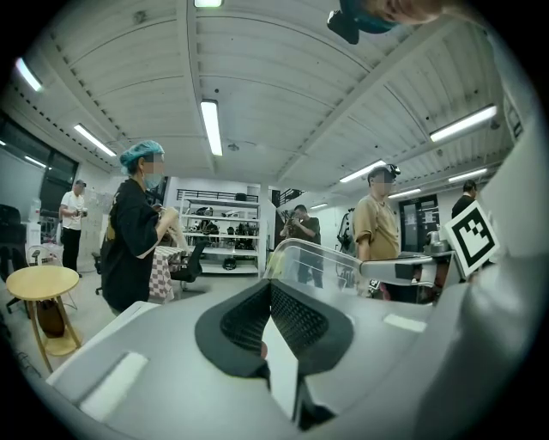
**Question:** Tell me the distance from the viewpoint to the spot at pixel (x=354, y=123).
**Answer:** 1.68 m

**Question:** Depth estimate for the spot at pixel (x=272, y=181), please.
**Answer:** 4.02 m

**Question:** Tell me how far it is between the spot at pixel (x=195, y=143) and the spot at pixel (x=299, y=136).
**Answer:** 2.20 m

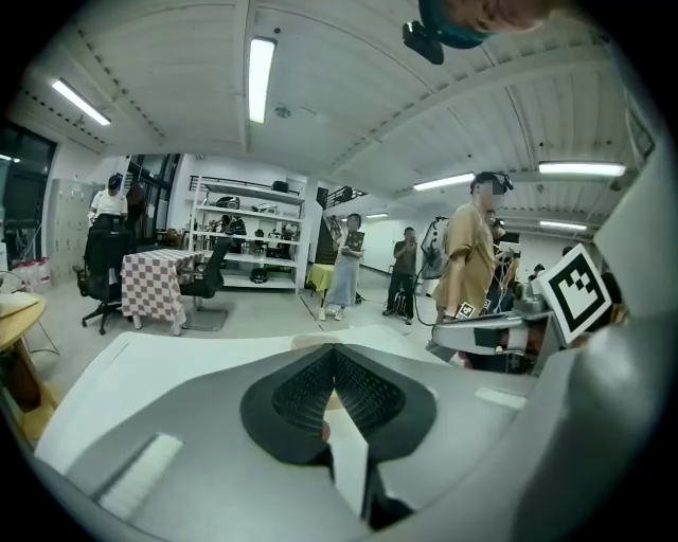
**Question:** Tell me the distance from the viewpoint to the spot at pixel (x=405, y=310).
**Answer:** 2.70 m

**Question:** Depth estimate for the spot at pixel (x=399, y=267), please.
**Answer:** 2.77 m

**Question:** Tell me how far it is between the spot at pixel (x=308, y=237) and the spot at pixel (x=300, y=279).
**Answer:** 0.94 m

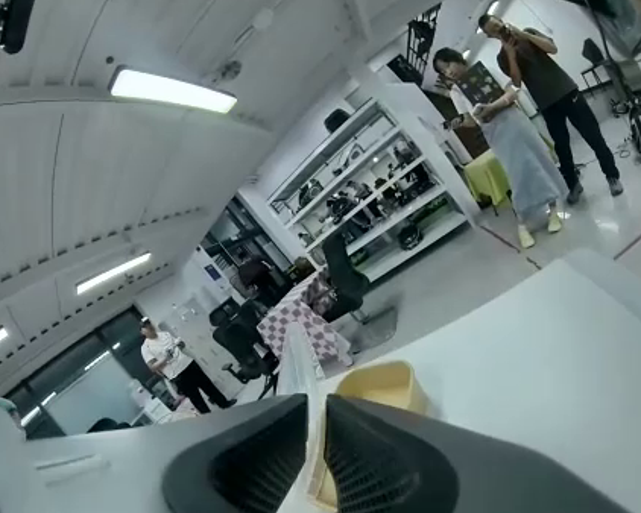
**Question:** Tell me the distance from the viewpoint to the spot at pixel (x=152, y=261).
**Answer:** 4.01 m

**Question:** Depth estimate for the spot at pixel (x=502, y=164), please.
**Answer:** 1.35 m

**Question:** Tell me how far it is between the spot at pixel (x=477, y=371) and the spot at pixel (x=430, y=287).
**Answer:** 2.07 m

